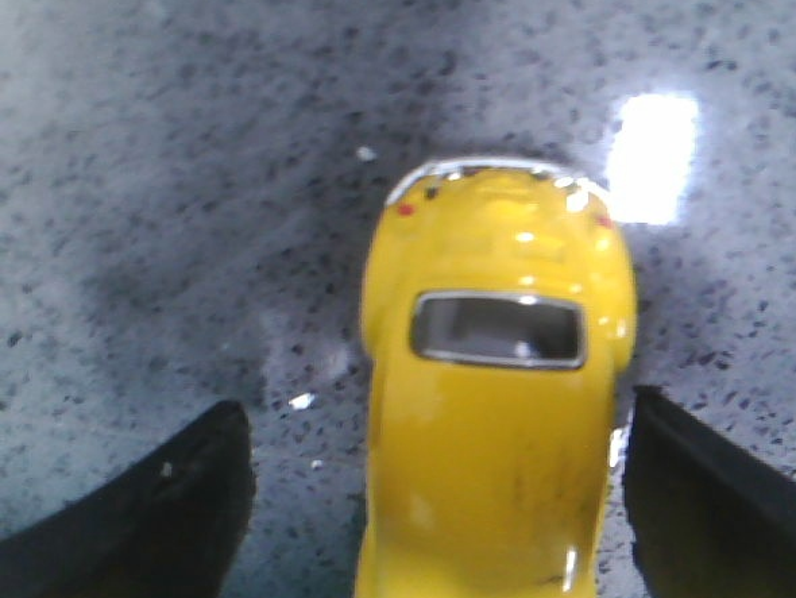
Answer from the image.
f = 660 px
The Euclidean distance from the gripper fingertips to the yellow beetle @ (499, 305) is 3.9cm.
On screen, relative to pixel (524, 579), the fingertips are higher.
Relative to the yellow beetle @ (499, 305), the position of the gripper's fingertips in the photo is lower.
